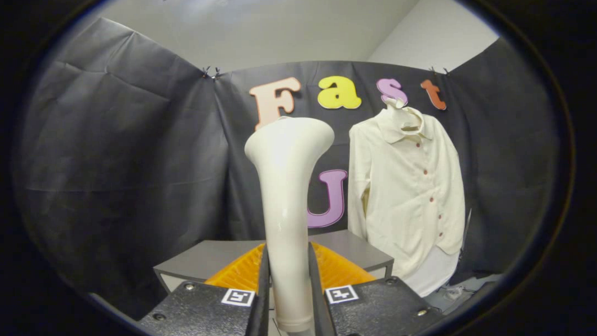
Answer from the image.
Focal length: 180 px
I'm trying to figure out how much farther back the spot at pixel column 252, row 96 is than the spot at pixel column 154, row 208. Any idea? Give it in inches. 17.6 inches
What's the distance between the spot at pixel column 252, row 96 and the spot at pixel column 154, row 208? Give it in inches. 29.8 inches
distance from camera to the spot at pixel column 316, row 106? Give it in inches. 34.1 inches
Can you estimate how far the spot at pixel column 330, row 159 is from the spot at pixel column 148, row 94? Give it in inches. 32.0 inches
